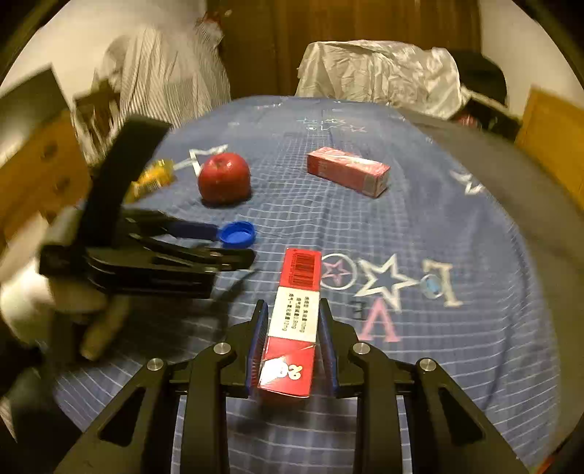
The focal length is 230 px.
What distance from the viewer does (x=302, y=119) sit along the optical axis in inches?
23.23

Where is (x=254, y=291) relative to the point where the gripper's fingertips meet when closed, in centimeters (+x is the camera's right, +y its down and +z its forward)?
(-3.3, -0.2, 5.5)

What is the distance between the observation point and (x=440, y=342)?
14.5 centimetres

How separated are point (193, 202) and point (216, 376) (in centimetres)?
27.3

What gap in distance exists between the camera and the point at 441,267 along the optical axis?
0.654 ft

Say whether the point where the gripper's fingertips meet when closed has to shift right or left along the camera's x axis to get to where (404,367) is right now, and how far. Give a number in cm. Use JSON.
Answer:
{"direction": "right", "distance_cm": 4.2}

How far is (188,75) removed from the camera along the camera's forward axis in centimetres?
113.5

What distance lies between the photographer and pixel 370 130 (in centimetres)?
52.4

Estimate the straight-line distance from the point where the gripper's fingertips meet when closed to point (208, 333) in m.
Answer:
0.078

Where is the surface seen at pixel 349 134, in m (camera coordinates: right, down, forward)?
(0.141, -0.284, 0.489)

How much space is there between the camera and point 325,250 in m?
0.219

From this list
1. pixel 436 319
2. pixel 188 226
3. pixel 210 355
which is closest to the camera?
pixel 210 355

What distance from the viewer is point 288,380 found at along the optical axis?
9.1cm

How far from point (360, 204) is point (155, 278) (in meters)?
0.247

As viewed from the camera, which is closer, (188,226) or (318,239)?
(188,226)

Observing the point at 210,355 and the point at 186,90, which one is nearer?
the point at 210,355

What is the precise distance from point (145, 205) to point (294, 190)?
23.0 cm

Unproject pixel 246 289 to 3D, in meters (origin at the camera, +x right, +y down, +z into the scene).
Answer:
(-0.039, 0.034, 0.186)

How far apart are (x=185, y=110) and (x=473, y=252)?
1.652 metres

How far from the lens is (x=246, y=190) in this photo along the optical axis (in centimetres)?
28.5

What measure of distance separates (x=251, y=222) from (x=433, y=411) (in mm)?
237

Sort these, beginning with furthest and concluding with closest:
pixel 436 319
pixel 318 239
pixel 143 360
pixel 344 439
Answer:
pixel 318 239, pixel 436 319, pixel 143 360, pixel 344 439

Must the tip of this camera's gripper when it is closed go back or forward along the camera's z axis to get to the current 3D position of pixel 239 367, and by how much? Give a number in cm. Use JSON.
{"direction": "back", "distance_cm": 5.7}

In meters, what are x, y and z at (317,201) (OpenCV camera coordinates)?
(0.032, -0.062, 0.279)

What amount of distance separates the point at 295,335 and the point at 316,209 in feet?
0.609

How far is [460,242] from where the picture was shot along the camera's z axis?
8.79 inches

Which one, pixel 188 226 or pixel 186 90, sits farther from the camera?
pixel 186 90
